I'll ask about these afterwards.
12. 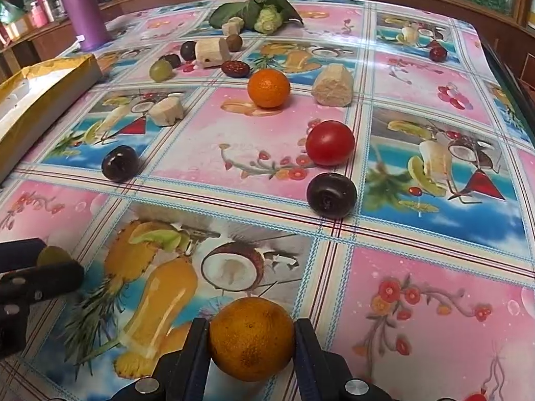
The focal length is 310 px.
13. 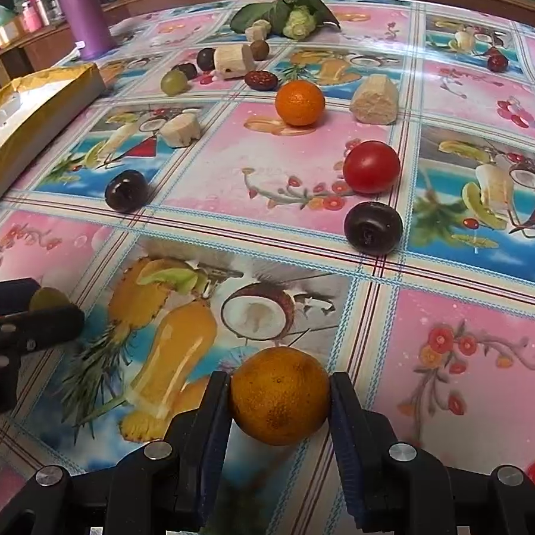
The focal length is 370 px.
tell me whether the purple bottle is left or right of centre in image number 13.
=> left
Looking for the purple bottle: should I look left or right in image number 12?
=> left
